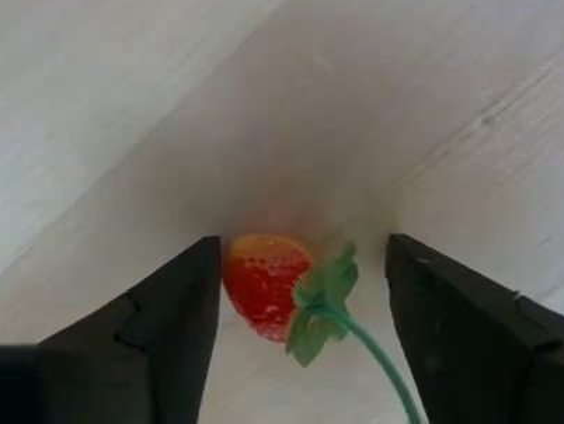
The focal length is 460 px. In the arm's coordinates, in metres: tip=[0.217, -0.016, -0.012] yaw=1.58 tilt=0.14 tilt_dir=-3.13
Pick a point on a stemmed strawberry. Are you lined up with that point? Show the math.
Stemmed strawberry: at (288, 289)
Going straight down, the gripper lands at: (291, 255)
Offset right in the picture ≈ -0.002 m
Offset up in the picture ≈ -0.002 m
Picture right, in the arm's axes = (cos(yaw), sin(yaw)) = (cos(1.58), sin(1.58)) = (-0.009, 1.000)
Picture up, in the arm's axes = (-sin(yaw), cos(yaw)) = (-1.000, -0.009)
Move = offset right · picture right + offset up · picture up = -0.002 · (-0.009, 1.000) + (-0.002) · (-1.000, -0.009) = (0.002, -0.002) m
Target = tip + move = (0.217, -0.016) + (0.002, -0.002) = (0.219, -0.018) m
Length of the move = √(0.002² + (-0.002)²) = 0.003 m
Lined up (within 0.02 m)? 0.003 < 0.02, so yes
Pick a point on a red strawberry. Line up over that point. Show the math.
Red strawberry: at (268, 260)
Going straight down, the gripper lands at: (291, 255)
Offset right in the picture ≈ -0.006 m
Offset up in the picture ≈ 0.004 m
Picture right, in the arm's axes = (cos(yaw), sin(yaw)) = (cos(1.58), sin(1.58)) = (-0.009, 1.000)
Picture up, in the arm's axes = (-sin(yaw), cos(yaw)) = (-1.000, -0.009)
Move = offset right · picture right + offset up · picture up = -0.006 · (-0.009, 1.000) + 0.004 · (-1.000, -0.009) = (-0.004, -0.006) m
Target = tip + move = (0.217, -0.016) + (-0.004, -0.006) = (0.213, -0.022) m
Length of the move = √((-0.004)² + (-0.006)²) = 0.007 m
Lined up before moving (within 0.02 m)? 0.007 < 0.02, so yes
